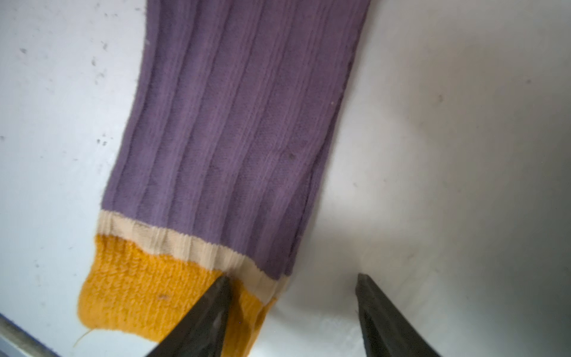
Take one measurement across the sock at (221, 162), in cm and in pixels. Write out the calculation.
Physical span ≈ 9.0 cm
Edges: (122, 139), (319, 185)
Span in pixels = sqrt((319 - 122)^2 + (185 - 139)^2) = 202 px
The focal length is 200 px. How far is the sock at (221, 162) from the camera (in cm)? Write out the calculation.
Depth = focal length * physical span / span in pixels = 200 * 9.0 / 202 = 8.9 cm
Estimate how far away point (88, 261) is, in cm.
10.9
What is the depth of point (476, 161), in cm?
8.8
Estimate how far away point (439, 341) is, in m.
0.099
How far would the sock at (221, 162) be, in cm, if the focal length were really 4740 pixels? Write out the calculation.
Depth = focal length * physical span / span in pixels = 4740 * 9.0 / 202 = 211.2 cm
